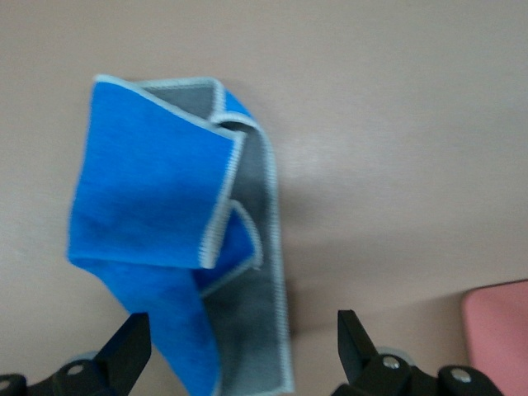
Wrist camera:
Q: Report the distance the blue cloth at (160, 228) lies ahead of the fingertips along the gripper's heading. Reply in plain English.
A: That'd be 1.7 centimetres.
Q: Camera view: the blue cloth left or right of the gripper? Reply in plain English.
A: Hmm, left.
Q: How far do you have to raise or lower the gripper, in its own frame, to point straight at the blue cloth? Reply in plain English.
A: Just 4.2 centimetres up.
